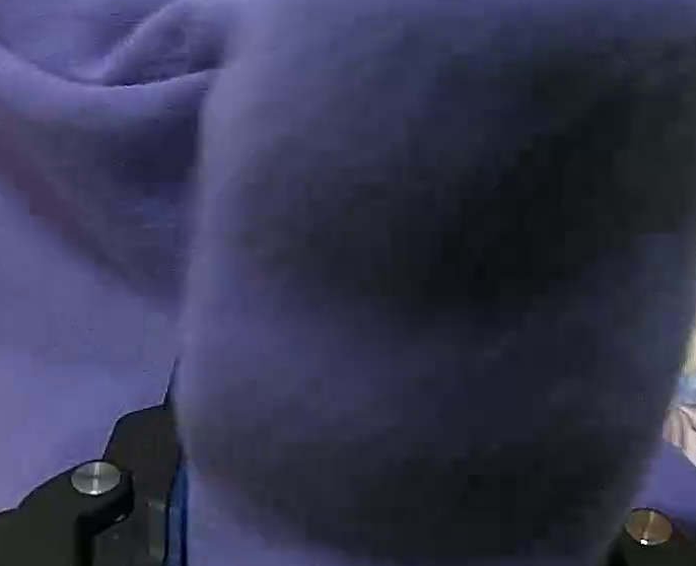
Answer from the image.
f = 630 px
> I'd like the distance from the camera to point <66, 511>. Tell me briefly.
The camera is 0.070 meters from point <66, 511>.
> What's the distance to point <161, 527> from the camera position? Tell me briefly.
Close to 0.072 meters.
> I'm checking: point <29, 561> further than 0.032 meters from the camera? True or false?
True.
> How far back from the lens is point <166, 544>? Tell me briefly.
Maybe 0.070 meters.
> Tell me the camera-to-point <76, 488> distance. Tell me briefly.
I'd say 0.074 meters.
